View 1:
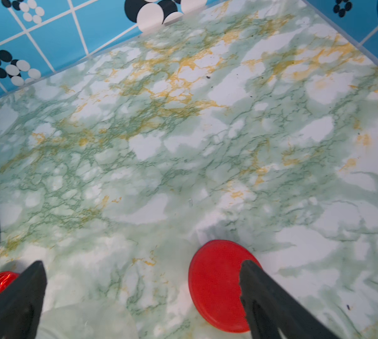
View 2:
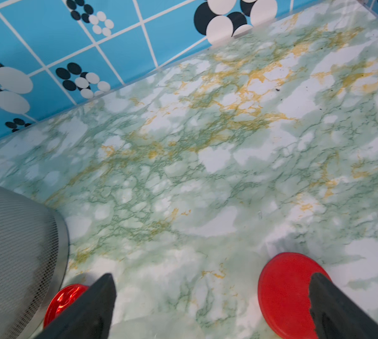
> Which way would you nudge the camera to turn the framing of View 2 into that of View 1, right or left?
right
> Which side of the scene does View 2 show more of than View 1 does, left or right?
left
